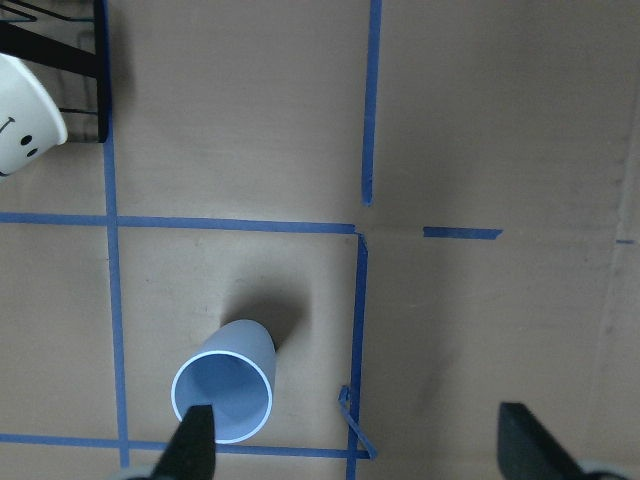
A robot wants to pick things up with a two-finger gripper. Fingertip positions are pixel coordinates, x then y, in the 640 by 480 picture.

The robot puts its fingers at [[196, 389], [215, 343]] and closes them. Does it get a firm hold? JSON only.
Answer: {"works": false, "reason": "too_narrow"}

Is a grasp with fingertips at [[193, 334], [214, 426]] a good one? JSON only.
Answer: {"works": true}

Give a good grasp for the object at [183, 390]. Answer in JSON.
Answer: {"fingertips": [[177, 360], [279, 402]]}

